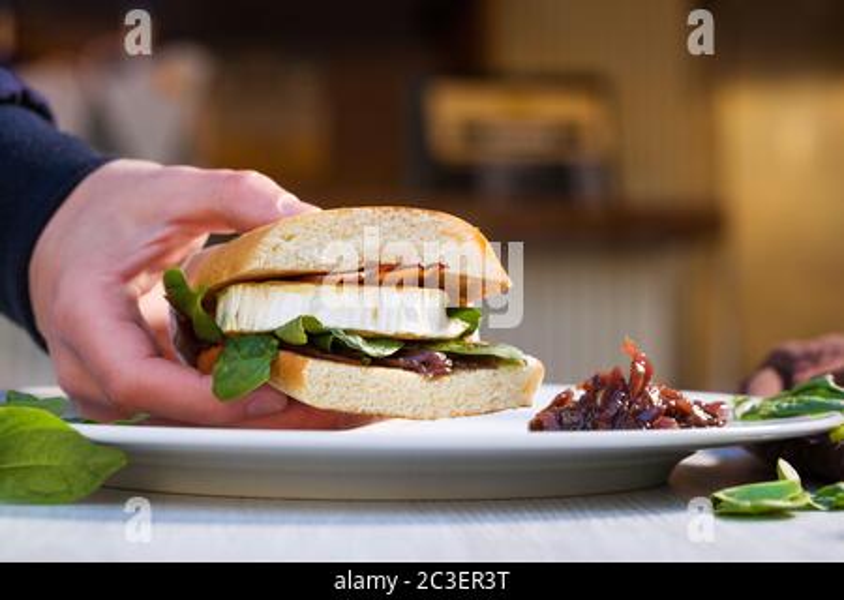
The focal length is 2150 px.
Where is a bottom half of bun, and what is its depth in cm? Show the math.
Pixel: (406, 387)
Edges: (271, 383), (535, 392)
Size in pixels = sqrt((535 - 271)**2 + (392 - 383)**2) = 264 px
Real size ~ 8.6 cm
Depth = focal length * real size / size in pixels = 2150 * 8.6 / 264 = 70.0 cm
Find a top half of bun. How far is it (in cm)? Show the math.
Pixel: (357, 248)
Edges: (192, 259), (488, 244)
Size in pixels = sqrt((488 - 192)**2 + (259 - 244)**2) = 296 px
Real size ~ 9.7 cm
Depth = focal length * real size / size in pixels = 2150 * 9.7 / 296 = 70.5 cm
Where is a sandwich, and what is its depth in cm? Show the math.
Pixel: (353, 315)
Edges: (165, 289), (541, 364)
Size in pixels = sqrt((541 - 165)**2 + (364 - 289)**2) = 383 px
Real size ~ 12.6 cm
Depth = focal length * real size / size in pixels = 2150 * 12.6 / 383 = 70.7 cm
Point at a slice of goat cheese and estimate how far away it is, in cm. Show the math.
Pixel: (338, 310)
Edges: (218, 302), (466, 323)
Size in pixels = sqrt((466 - 218)**2 + (323 - 302)**2) = 249 px
Real size ~ 8.2 cm
Depth = focal length * real size / size in pixels = 2150 * 8.2 / 249 = 70.8 cm
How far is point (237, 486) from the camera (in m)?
0.629
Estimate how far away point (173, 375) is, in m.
0.713
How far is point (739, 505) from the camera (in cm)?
60.0
